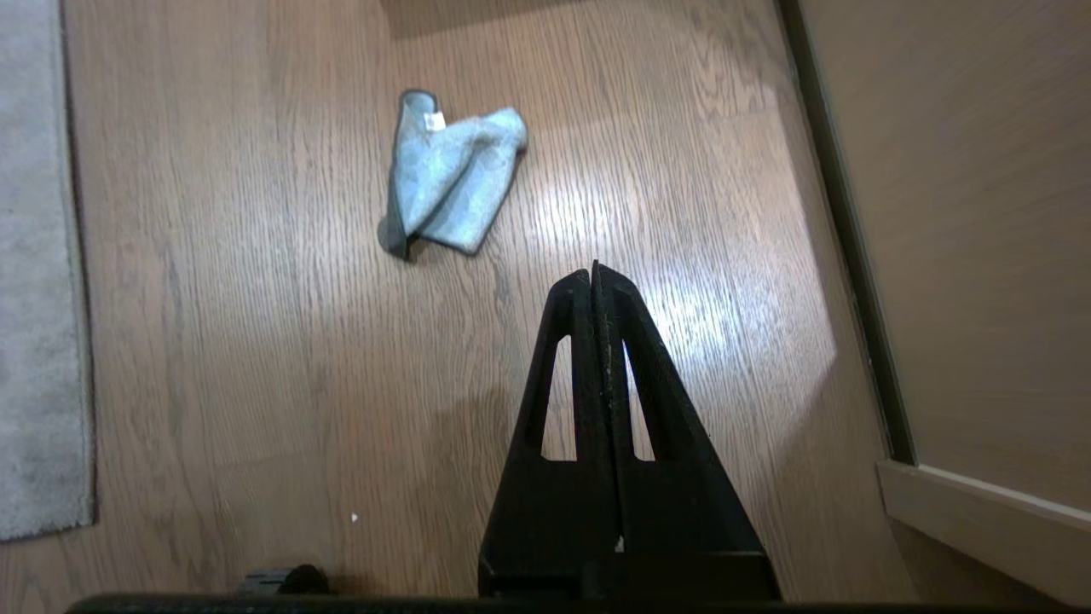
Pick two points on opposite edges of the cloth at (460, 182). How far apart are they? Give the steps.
Physical span: about 12.8 cm
Edges: (391, 171), (507, 190)
Span in pixels = sqrt((507 - 391)^2 + (190 - 171)^2) = 118 px
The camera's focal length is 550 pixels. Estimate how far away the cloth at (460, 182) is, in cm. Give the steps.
Depth = focal length * physical span / span in pixels = 550 * 12.8 / 118 = 59.7 cm
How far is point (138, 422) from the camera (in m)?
0.645
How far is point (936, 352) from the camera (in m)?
0.483
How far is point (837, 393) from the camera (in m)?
0.592
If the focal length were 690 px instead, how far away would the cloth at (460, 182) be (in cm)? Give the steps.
Depth = focal length * physical span / span in pixels = 690 * 12.8 / 118 = 74.8 cm
